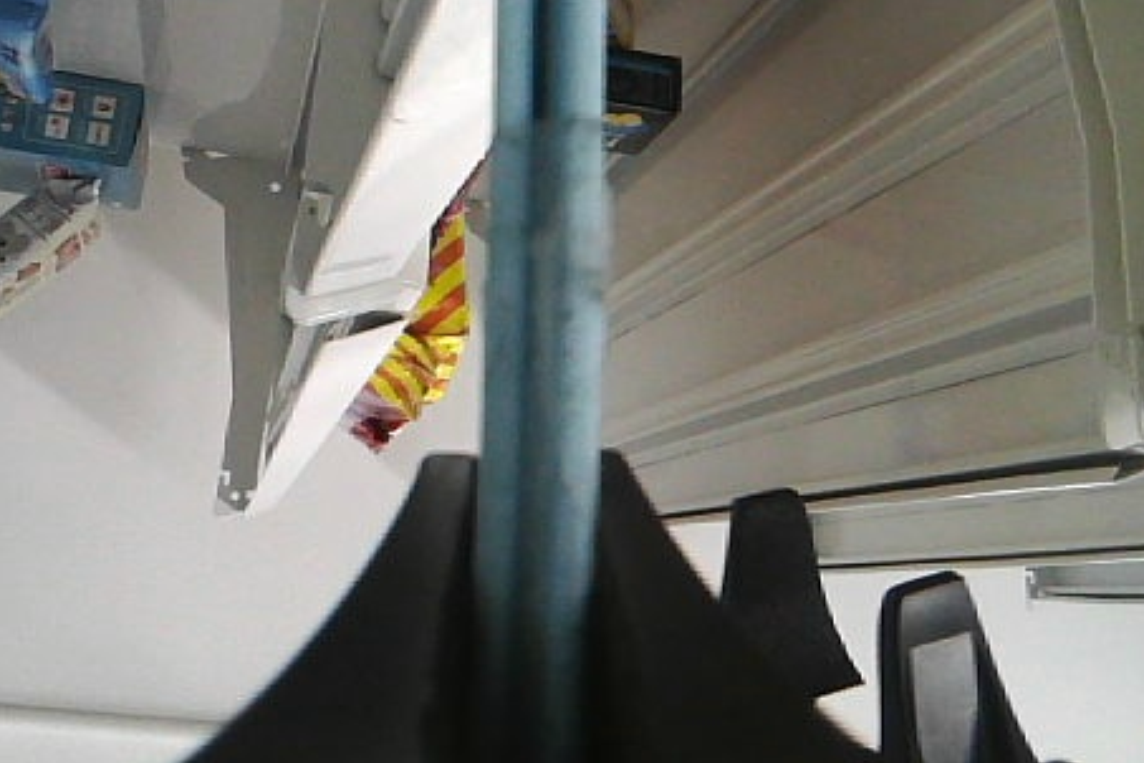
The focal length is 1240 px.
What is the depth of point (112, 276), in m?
1.39
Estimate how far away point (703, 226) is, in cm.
89.3
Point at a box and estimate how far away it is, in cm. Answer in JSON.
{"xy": [87, 135], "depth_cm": 109.5}
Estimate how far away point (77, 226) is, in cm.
114.9
